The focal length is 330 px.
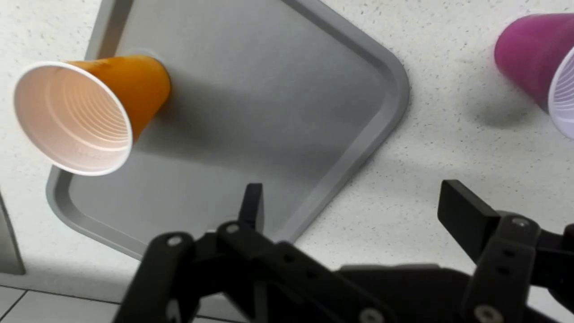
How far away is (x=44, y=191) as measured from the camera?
0.441 meters

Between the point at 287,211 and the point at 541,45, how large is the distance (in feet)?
0.998

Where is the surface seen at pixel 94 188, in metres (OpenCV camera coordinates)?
(-0.256, 0.040, 0.429)

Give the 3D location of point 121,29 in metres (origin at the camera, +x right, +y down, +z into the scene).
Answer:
(-0.169, -0.128, 0.328)

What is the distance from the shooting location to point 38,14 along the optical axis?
0.330 metres

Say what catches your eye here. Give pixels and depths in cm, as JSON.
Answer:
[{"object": "grey tray", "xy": [277, 90], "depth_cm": 34.9}]

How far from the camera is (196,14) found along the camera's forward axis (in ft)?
1.045

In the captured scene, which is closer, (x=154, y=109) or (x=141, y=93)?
(x=141, y=93)

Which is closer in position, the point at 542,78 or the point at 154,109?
the point at 542,78

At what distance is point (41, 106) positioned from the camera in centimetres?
26.7

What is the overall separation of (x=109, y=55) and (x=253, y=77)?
150 millimetres

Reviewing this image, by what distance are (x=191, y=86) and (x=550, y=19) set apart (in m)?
0.325

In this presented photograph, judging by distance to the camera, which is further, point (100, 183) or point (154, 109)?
point (100, 183)

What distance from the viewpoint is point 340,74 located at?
0.337 metres

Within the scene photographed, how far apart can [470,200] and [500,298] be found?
0.069 meters

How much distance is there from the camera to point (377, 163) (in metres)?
0.385

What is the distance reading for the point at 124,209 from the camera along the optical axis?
0.443m

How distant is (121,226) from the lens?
1.503 ft
